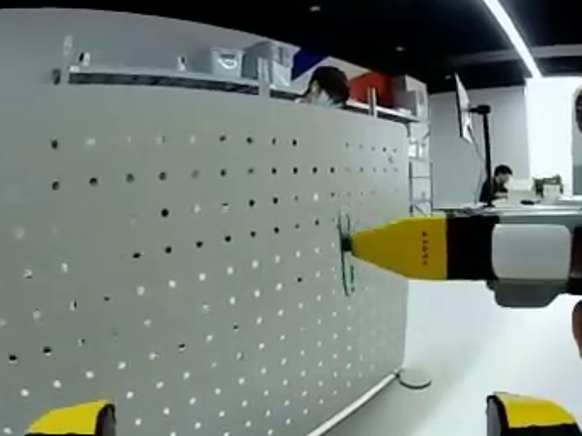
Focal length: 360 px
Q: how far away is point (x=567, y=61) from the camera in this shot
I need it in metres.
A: Its depth is about 3.59 m.
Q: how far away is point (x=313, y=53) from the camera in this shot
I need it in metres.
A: The camera is 3.94 m from point (x=313, y=53).
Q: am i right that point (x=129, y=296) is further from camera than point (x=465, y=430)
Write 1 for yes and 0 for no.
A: 0
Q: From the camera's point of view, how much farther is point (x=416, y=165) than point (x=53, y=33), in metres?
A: Around 2.28 m deeper.
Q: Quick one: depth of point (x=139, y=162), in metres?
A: About 0.23 m from the camera.
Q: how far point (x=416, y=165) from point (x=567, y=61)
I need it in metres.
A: Looks like 2.90 m.
